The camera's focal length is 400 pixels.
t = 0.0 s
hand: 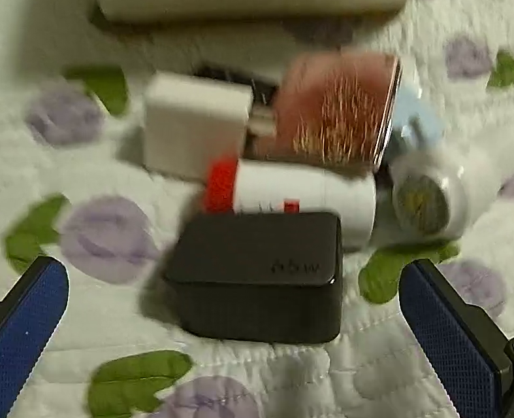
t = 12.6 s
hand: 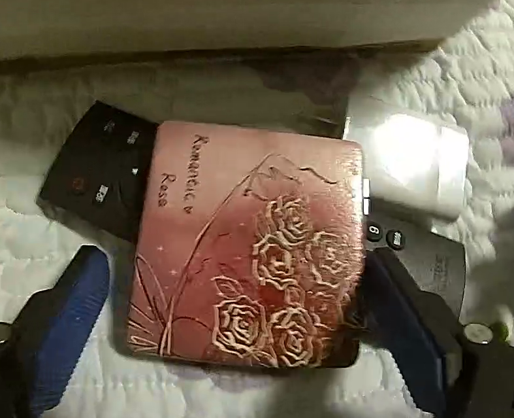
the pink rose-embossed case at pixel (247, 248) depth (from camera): 111 millimeters
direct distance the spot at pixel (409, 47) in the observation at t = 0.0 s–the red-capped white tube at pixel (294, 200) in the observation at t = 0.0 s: 170 millimeters
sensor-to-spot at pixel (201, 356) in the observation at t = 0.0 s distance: 153 millimeters
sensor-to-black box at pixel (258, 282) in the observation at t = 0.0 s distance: 137 millimeters
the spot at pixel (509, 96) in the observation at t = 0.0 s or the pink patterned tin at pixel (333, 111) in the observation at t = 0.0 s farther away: the spot at pixel (509, 96) in the observation at t = 0.0 s
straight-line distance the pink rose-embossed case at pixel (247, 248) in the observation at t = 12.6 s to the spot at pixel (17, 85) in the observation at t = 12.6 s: 103 millimeters
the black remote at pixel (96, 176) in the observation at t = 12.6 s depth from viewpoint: 124 millimeters
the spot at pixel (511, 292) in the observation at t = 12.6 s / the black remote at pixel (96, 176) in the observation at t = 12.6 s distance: 163 millimeters
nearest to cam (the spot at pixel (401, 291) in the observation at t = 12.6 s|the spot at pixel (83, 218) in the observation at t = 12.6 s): the spot at pixel (401, 291) in the observation at t = 12.6 s
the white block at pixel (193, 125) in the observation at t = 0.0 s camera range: 189 millimeters
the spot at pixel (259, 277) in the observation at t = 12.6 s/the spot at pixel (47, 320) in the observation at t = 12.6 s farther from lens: the spot at pixel (259, 277) in the observation at t = 12.6 s
